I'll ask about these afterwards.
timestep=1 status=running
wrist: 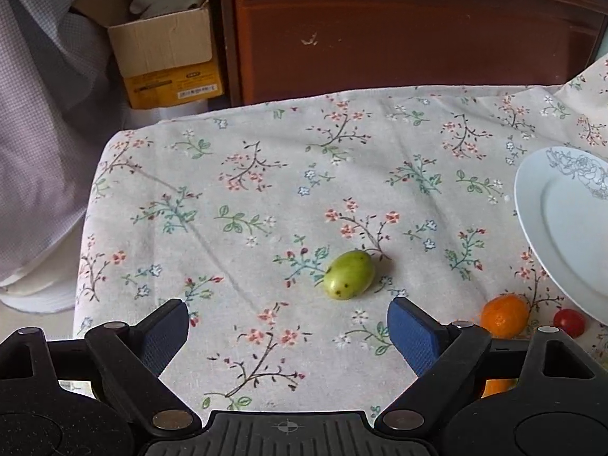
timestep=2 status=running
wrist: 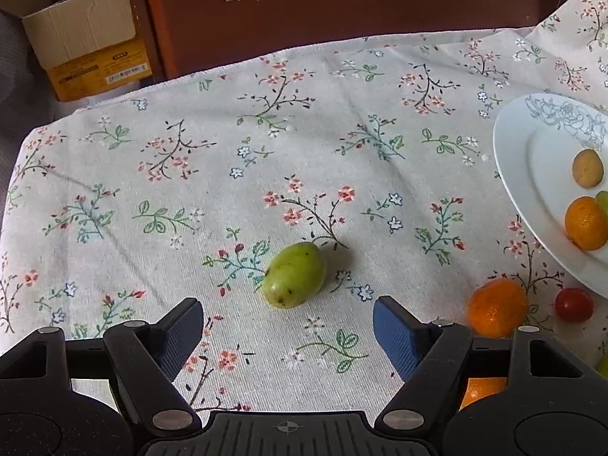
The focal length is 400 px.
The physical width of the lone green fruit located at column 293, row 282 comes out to 3.6 centimetres.
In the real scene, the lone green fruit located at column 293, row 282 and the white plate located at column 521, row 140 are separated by 20.5 centimetres, point to point.
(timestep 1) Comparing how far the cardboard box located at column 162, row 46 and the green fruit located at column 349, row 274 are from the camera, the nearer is the green fruit.
